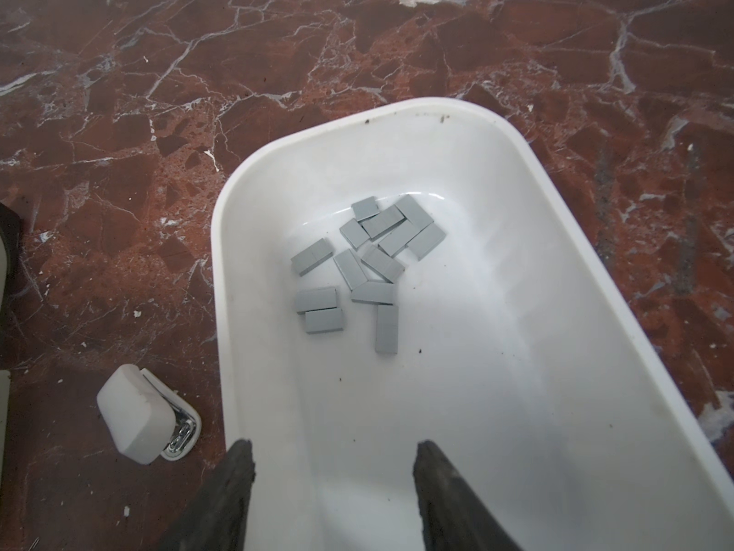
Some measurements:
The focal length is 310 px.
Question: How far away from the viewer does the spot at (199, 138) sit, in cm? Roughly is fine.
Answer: Along the camera's viewing axis, the spot at (199, 138) is 26 cm out.

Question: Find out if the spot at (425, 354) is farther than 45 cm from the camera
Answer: No.

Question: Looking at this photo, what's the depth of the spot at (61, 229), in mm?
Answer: The distance from the camera to the spot at (61, 229) is 234 mm.

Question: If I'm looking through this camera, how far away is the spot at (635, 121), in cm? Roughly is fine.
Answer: The spot at (635, 121) lies at roughly 25 cm from the camera.

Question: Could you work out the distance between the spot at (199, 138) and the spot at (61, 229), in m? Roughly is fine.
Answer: The 3D distance between the spot at (199, 138) and the spot at (61, 229) comes to 0.14 m.

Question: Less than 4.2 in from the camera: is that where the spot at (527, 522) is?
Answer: No.

